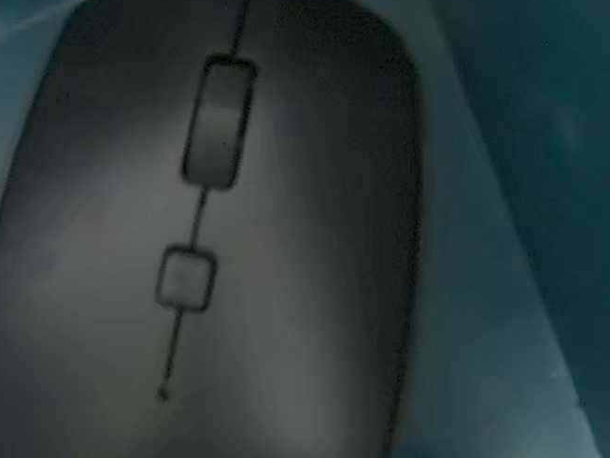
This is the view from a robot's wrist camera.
what depth is the spot at (x=243, y=279) at
[centimetres] Tell me briefly. 8.3 cm, roughly.
Length of the straight line joining the spot at (x=121, y=435) and the spot at (x=181, y=406)? [centimetres] Tell me briefly. ~0.8 cm
does the camera sit more than 20 cm from the spot at (x=170, y=397)
(yes/no) no
